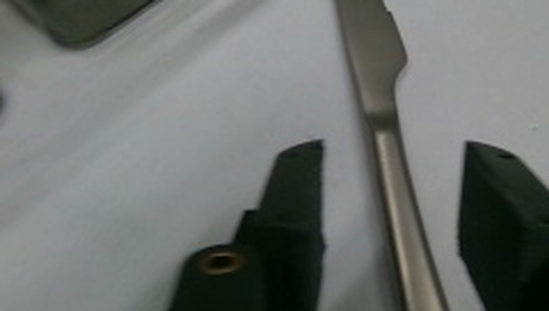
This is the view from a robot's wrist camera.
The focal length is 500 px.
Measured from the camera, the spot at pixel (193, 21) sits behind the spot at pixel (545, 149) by 3 cm.
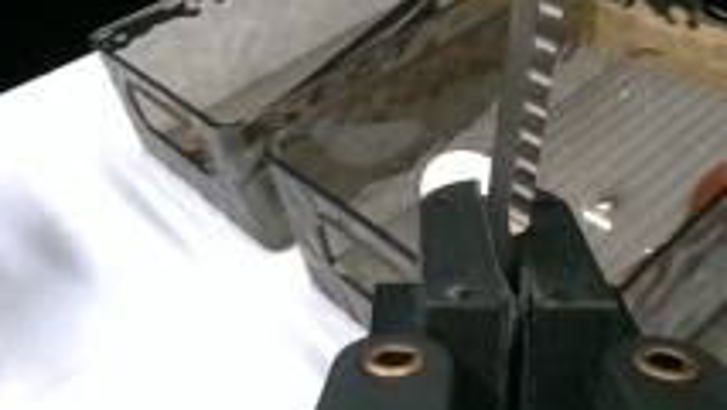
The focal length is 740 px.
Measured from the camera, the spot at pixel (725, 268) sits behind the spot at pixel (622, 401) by 20 cm.
